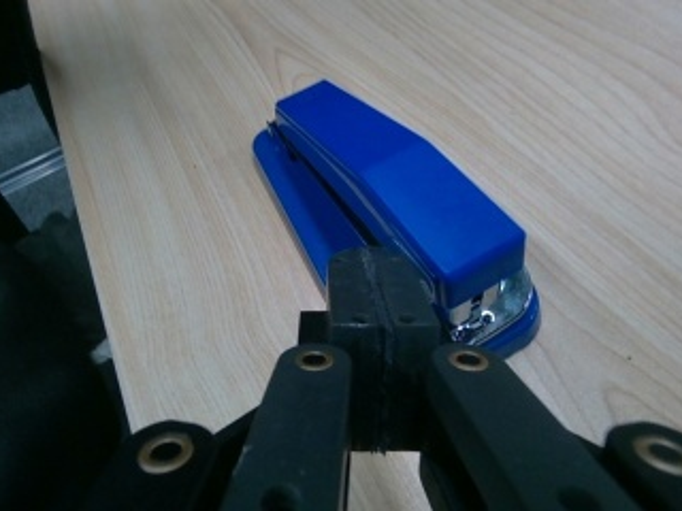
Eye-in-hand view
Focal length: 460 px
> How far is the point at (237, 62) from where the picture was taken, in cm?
Depth: 25.8 cm.
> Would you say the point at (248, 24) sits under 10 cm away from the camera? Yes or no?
No
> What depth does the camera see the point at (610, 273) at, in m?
The depth is 0.155 m.
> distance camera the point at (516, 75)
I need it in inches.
8.5 in or so.
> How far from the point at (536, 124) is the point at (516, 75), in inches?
Just about 1.3 in.
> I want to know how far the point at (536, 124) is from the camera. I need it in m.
The depth is 0.197 m.
